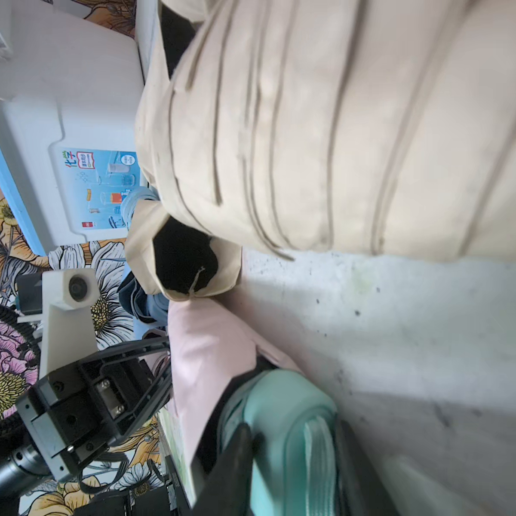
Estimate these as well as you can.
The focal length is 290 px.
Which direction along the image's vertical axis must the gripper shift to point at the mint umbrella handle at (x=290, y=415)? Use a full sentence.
Judging by the wrist camera, the tool tip reaches alignment with the mint umbrella handle at (x=290, y=415) by moving up.
